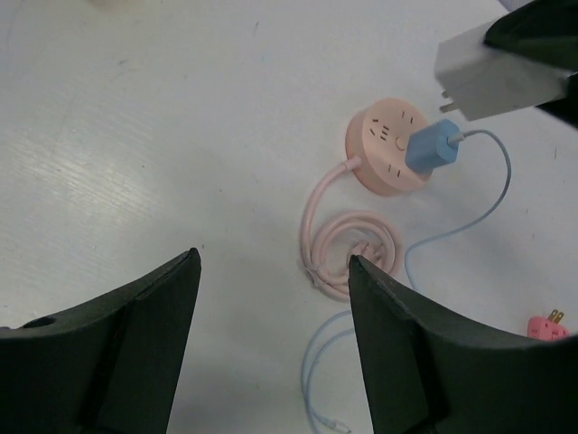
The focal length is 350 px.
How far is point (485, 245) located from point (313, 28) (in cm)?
33.4

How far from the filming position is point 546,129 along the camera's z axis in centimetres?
55.0

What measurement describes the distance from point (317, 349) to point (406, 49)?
367 mm

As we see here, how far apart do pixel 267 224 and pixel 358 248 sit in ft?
0.31

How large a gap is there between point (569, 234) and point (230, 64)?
0.56 meters

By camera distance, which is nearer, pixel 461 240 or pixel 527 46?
pixel 527 46

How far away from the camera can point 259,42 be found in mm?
343

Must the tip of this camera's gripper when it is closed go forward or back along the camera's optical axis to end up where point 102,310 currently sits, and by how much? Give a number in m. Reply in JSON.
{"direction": "back", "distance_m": 0.065}

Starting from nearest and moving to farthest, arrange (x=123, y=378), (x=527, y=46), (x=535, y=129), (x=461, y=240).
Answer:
(x=123, y=378) < (x=527, y=46) < (x=461, y=240) < (x=535, y=129)

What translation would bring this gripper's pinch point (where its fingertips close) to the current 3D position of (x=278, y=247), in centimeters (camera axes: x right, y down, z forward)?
(-0.2, 0.8, 17.3)

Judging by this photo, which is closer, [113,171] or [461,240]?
[113,171]

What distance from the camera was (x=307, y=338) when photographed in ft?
1.06

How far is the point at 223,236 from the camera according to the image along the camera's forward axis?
30.1 centimetres

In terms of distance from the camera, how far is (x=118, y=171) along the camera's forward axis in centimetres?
27.2

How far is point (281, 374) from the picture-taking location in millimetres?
306

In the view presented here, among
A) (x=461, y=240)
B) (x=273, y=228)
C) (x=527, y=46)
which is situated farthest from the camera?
(x=461, y=240)

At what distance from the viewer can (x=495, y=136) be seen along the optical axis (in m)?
0.49

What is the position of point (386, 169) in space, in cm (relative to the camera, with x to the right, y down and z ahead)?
(9.8, -5.0, 35.4)

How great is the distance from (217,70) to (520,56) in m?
0.24

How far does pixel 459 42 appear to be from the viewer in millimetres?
212

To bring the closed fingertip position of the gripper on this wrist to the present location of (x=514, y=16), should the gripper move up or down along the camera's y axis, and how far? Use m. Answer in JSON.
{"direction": "up", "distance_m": 0.121}

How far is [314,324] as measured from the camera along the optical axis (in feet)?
1.07

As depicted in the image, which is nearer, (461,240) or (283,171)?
(283,171)

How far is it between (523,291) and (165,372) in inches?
19.93

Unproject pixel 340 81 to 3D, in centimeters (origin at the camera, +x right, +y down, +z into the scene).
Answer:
(5.6, -14.8, 38.0)

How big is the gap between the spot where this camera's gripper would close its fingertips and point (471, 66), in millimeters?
168

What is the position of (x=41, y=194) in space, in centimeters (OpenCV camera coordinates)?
(-17.4, -1.7, 24.7)
